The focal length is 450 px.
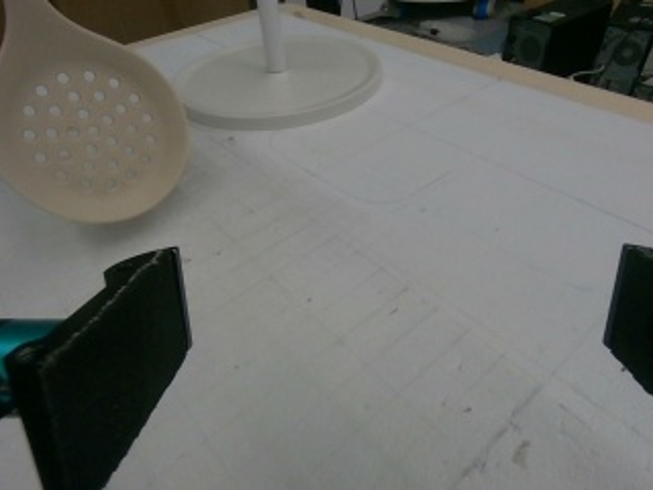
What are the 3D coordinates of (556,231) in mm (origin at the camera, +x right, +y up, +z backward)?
(136, 8, -255)

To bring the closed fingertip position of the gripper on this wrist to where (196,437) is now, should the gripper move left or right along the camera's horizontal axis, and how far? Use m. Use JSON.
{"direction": "left", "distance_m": 0.068}

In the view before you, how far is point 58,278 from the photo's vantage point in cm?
26.4

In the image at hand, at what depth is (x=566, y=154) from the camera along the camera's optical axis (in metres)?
0.314

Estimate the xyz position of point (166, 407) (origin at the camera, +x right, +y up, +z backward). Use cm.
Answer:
(-6.9, -7.1, -19.6)

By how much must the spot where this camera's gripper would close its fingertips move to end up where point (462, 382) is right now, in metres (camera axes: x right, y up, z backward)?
(0.045, -0.054, -0.079)

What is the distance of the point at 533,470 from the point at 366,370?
0.249 ft

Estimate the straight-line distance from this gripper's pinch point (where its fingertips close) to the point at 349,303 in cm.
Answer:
12.1

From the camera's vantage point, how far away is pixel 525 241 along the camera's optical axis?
0.251 meters

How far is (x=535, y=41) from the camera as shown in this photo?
4.799 feet

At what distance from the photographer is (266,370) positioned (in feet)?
0.673

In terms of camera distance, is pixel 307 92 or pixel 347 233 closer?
pixel 347 233

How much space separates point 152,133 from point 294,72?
0.662 ft

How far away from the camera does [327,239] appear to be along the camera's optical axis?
268mm

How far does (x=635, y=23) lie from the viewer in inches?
53.90

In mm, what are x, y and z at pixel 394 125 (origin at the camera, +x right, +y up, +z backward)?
(57, 99, -367)

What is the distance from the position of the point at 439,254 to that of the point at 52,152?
22.7 centimetres

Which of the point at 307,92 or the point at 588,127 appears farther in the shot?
the point at 307,92

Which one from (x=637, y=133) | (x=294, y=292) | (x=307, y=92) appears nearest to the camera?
(x=294, y=292)

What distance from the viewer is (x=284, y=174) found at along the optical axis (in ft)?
1.067

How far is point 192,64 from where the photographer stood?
1.574ft

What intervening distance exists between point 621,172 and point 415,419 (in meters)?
0.233

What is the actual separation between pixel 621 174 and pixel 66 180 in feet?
1.157

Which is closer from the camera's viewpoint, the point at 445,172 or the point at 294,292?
the point at 294,292

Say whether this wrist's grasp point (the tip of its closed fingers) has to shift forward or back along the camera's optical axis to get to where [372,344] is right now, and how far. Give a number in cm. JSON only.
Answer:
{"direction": "forward", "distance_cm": 9.8}

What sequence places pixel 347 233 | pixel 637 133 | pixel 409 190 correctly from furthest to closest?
pixel 637 133 → pixel 409 190 → pixel 347 233

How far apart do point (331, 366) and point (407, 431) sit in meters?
0.044
